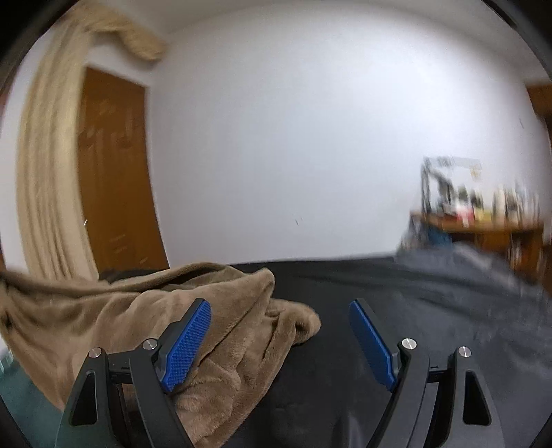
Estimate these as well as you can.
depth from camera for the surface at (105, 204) About 1.15 m.
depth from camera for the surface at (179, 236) About 1.80 m.
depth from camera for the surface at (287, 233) About 1.67 m.
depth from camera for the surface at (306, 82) About 1.32 m.
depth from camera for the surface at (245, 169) About 1.57 m.
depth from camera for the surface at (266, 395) About 0.19 m.
